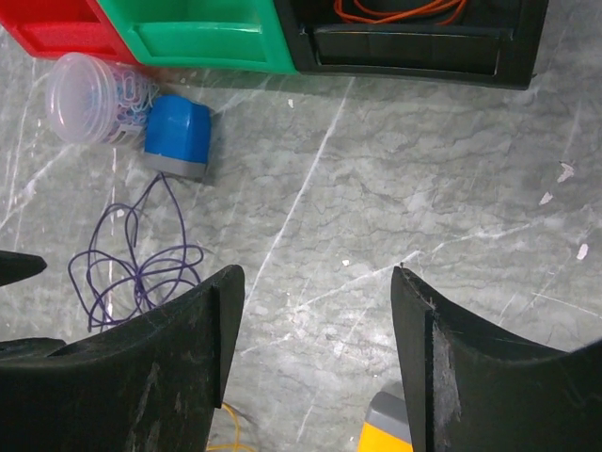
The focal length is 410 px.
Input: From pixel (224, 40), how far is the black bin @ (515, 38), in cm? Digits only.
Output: 15.4
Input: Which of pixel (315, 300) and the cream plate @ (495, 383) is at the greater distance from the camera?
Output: not in the image
